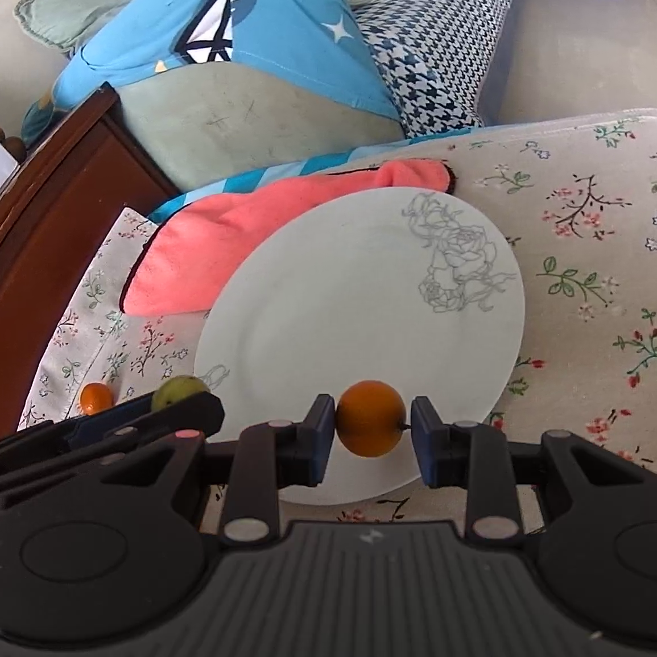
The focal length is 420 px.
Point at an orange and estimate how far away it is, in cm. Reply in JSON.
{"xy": [371, 406], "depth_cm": 13.5}
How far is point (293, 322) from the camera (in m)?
0.265
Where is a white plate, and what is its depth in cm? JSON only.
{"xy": [399, 286], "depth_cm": 24.8}
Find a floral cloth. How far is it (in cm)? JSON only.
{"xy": [652, 353], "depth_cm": 17.0}
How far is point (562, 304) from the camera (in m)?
0.205
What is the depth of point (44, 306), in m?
0.361
